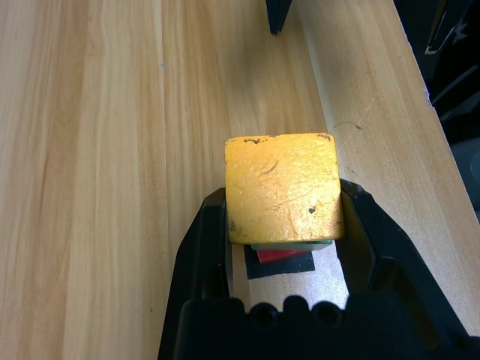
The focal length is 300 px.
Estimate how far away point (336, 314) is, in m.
0.059
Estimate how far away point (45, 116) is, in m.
0.273
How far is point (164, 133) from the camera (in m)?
0.261
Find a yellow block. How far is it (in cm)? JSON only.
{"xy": [282, 181], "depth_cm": 10.7}
